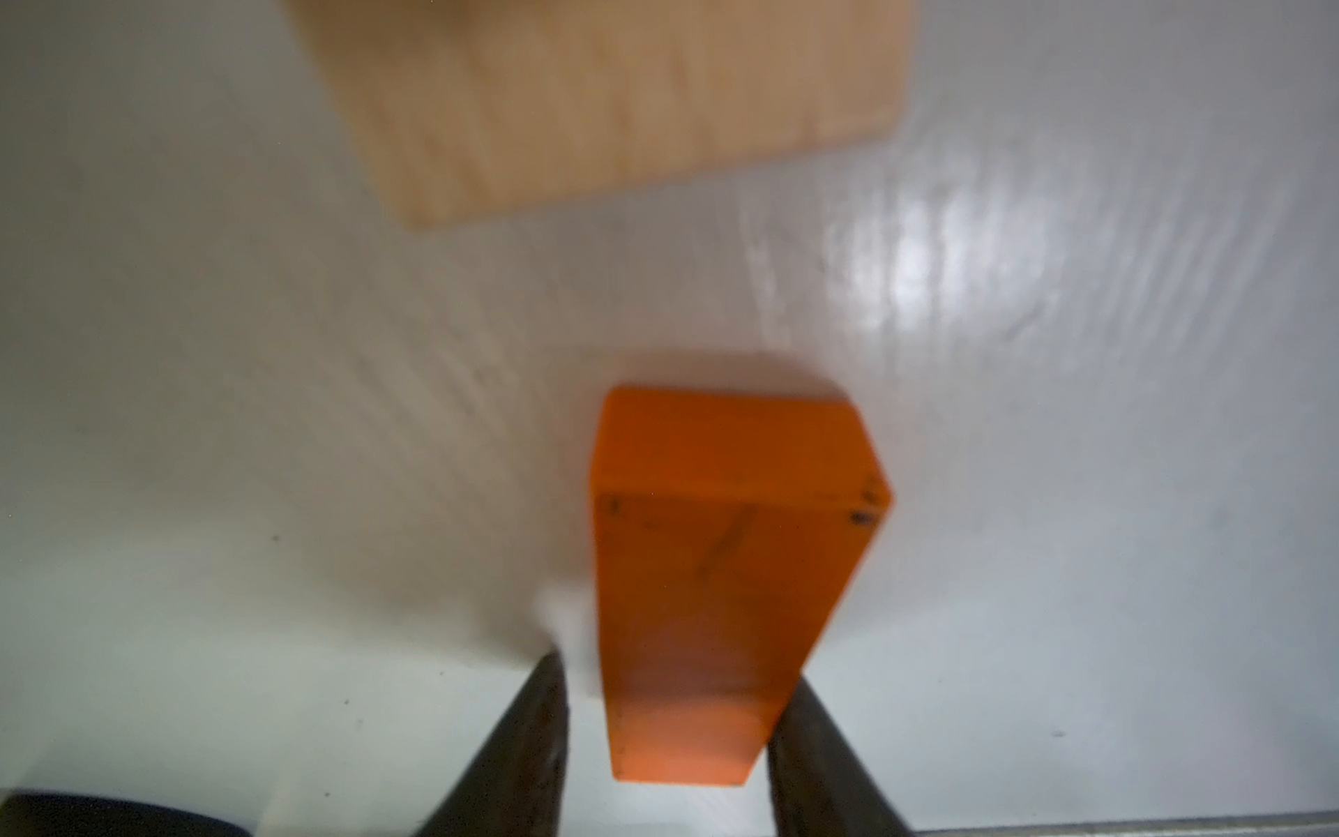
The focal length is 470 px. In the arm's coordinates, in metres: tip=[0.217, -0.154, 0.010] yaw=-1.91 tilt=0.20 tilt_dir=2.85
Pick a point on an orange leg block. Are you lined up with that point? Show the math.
Orange leg block: at (704, 664)
Going straight down, the gripper lands at: (666, 680)
Offset right in the image ~ 0.005 m
Offset up in the image ~ 0.034 m
Image right, in the arm's axes = (cos(yaw), sin(yaw)) = (cos(-1.91), sin(-1.91)) = (-0.333, -0.943)
Image up, in the arm's axes = (-sin(yaw), cos(yaw)) = (0.943, -0.333)
Move = offset right * image right + offset up * image up = 0.005 * (-0.333, -0.943) + 0.034 * (0.943, -0.333) = (0.030, -0.016) m
Target = tip + move = (0.217, -0.154) + (0.030, -0.016) = (0.247, -0.170) m
Distance to move = sqrt(0.030**2 + (-0.016)**2) = 0.034 m
Lined up (within 0.02 m)? 0.034 >= 0.02, so no
